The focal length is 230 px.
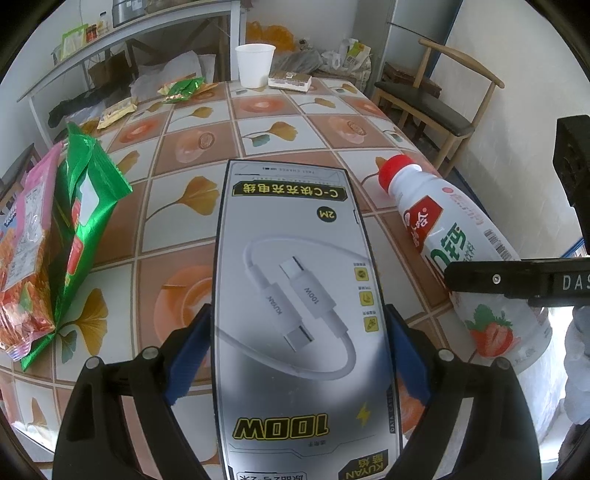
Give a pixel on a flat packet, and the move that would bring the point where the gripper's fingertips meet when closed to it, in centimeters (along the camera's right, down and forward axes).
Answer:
(290,79), offset (-0.9, -33.3, 19.3)

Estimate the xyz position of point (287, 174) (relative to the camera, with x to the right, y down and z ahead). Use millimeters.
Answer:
(-5, -44, 130)

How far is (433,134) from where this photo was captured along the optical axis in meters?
1.193

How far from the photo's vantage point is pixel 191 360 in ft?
0.258

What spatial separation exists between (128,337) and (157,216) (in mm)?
102

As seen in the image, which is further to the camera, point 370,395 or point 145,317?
point 145,317

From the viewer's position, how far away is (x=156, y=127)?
0.829 feet

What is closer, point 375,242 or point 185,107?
point 375,242

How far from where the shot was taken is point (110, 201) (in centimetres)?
8.9

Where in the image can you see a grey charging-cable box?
(295, 295)

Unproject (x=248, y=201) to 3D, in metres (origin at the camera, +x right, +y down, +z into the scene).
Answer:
(-0.024, -0.024, 0.116)

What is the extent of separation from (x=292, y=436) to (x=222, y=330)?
0.052m

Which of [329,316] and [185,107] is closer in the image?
[329,316]

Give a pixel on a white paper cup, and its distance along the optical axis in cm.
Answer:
(254, 65), 29.8 cm

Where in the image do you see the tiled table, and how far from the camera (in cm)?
[207, 140], 23.1 cm

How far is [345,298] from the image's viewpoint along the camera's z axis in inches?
3.92

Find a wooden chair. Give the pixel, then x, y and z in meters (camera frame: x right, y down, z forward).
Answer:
[435, 103], at (0.588, -0.603, 0.671)

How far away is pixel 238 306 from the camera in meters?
0.090

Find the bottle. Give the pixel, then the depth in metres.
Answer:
[461,251], 0.107 metres

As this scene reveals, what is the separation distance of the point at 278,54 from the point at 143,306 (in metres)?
1.655

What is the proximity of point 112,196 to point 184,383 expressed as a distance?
0.322ft

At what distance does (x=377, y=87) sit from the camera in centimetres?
68.2

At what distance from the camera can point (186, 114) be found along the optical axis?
27.3 centimetres
